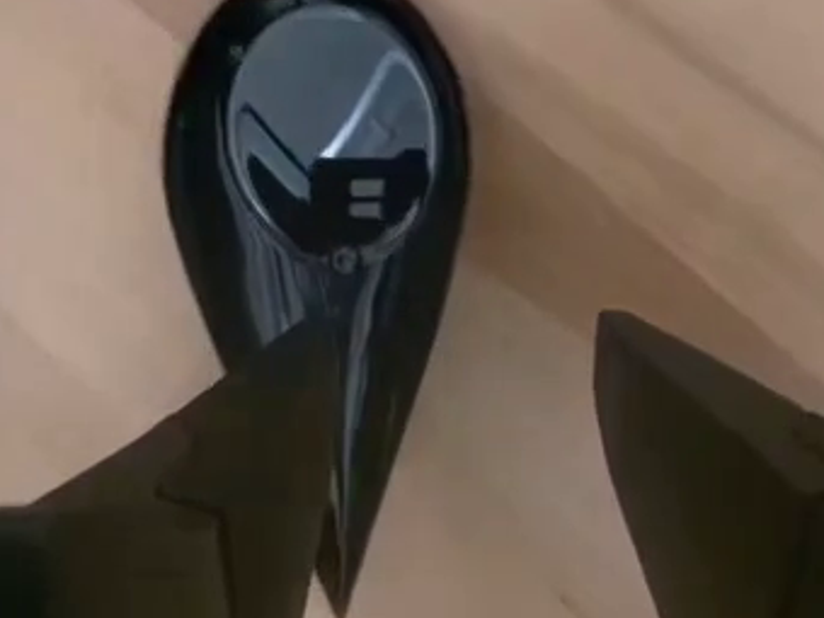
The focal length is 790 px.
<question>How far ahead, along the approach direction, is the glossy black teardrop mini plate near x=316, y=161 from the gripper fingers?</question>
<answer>0.022 metres.</answer>
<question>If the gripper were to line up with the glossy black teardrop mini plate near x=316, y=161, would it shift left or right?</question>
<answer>Left.</answer>
